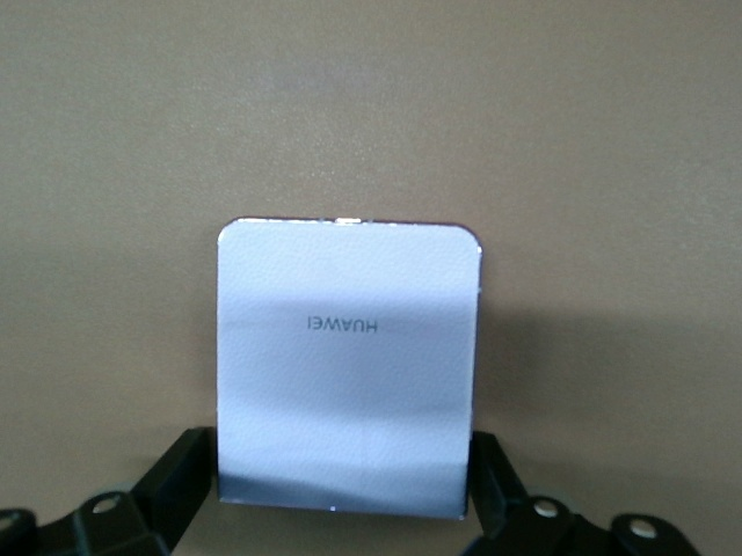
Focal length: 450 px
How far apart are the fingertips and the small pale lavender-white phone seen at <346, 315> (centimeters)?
Approximately 6.3 cm.
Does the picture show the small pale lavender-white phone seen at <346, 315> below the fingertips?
No.
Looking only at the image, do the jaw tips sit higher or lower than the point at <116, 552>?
Higher.
